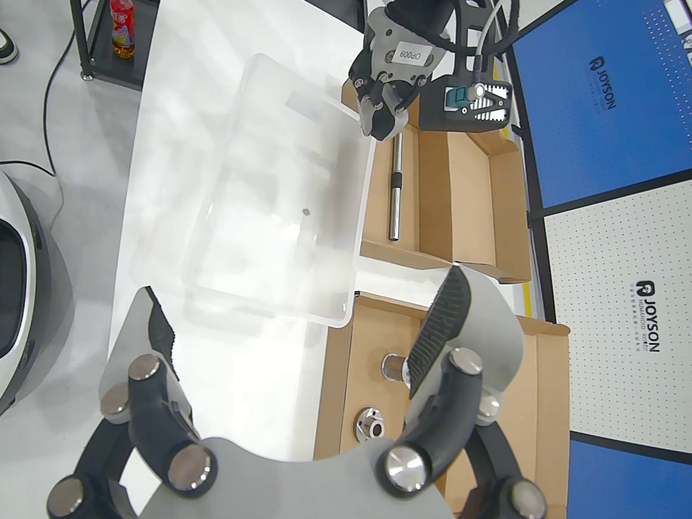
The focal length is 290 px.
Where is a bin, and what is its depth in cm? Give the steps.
Pixel: (270, 212)
Edge pixels: (212, 188), (365, 209)
Size in the image = √((365 - 212)² + (209 - 188)²) = 154 px
True size ≈ 20.0 cm
Depth = focal length × true size / size in the image = 290 × 20.0 / 154 = 37.7 cm
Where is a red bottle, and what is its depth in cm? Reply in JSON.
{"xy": [121, 20], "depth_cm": 76.3}
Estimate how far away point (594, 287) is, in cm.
101.9
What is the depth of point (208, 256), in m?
0.354
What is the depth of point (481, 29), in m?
0.213
